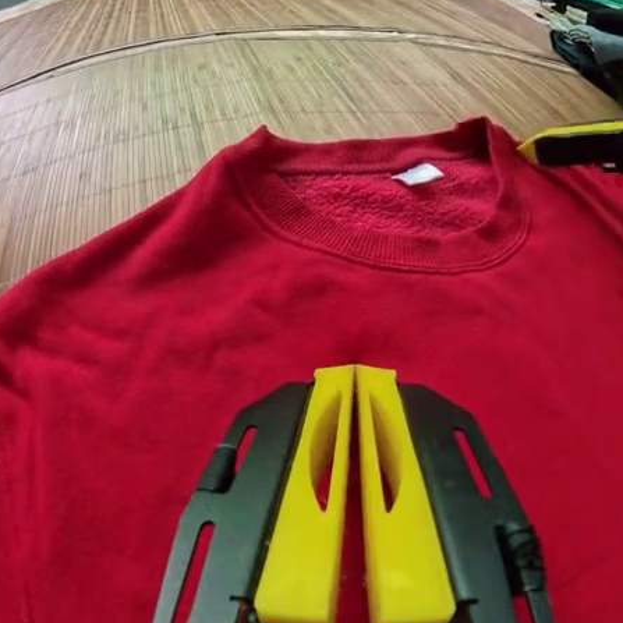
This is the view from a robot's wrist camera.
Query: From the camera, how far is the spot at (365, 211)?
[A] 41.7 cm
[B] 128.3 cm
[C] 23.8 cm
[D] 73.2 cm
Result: C
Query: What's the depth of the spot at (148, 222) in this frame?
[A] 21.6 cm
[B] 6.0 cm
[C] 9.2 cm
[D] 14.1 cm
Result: A
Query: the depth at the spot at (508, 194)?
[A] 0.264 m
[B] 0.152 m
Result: A
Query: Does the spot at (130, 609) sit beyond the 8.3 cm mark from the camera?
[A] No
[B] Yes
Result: B
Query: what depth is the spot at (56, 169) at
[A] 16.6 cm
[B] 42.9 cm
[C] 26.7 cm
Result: C
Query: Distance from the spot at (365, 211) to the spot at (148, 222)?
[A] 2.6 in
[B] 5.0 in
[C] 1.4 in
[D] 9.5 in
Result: B
